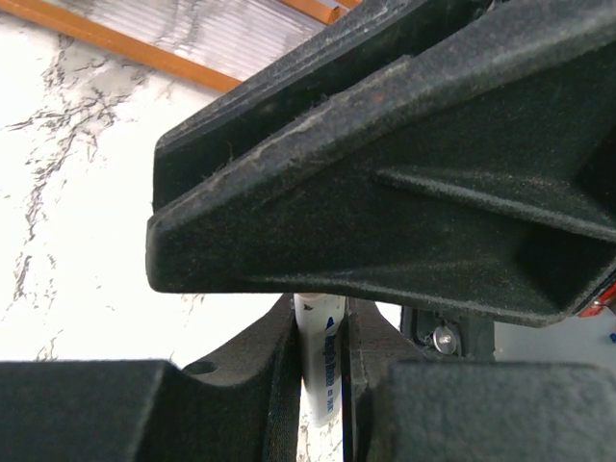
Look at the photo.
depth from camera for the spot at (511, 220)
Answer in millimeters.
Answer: About 78 millimeters.
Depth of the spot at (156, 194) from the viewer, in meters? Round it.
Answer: About 0.07 meters.
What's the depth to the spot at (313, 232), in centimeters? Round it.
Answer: About 7 centimeters.
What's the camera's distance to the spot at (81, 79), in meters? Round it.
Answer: About 0.36 meters.
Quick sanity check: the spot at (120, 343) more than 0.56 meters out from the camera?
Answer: No.
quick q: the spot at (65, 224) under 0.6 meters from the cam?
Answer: Yes.
